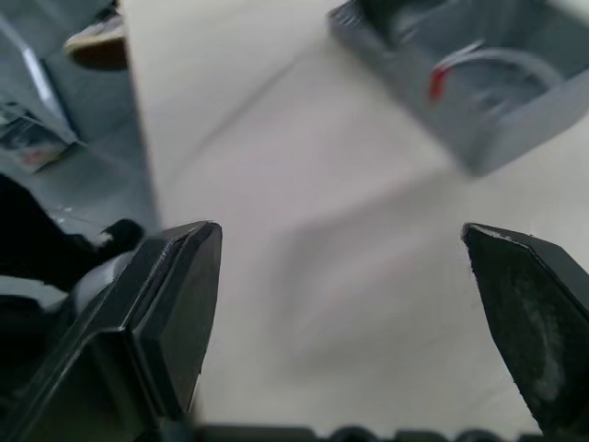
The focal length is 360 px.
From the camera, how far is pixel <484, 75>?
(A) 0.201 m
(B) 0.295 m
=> A
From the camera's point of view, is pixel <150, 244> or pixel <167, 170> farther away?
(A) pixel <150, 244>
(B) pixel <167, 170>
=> B
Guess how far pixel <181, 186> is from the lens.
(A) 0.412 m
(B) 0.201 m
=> B
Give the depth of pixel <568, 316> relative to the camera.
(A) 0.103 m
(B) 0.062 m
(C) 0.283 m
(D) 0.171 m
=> B
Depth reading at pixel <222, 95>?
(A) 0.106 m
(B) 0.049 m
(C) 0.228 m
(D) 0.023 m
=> C
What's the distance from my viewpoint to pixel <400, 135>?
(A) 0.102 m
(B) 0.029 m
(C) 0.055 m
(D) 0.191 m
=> D
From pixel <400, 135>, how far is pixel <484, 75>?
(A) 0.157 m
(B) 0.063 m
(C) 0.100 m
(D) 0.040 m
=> B
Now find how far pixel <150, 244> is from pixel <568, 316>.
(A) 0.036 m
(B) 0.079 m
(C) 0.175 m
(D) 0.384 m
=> B
